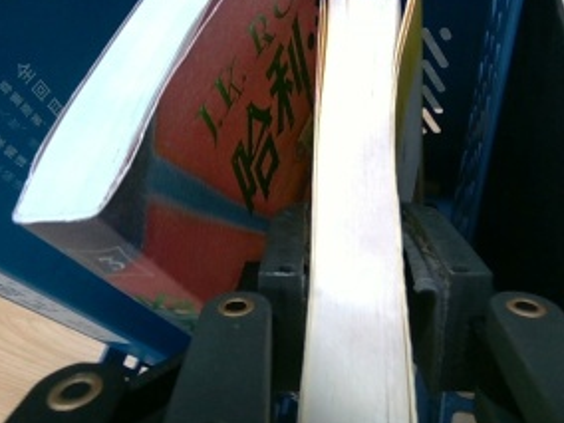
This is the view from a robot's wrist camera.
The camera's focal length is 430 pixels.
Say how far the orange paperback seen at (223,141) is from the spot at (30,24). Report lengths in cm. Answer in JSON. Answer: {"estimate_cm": 7.0}
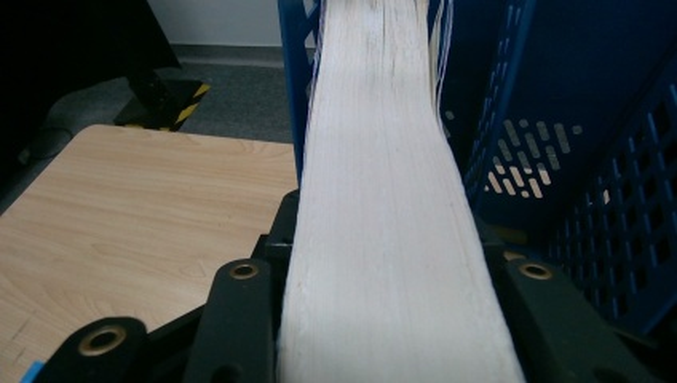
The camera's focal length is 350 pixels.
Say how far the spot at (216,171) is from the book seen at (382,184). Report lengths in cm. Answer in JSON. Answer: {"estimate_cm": 38.7}
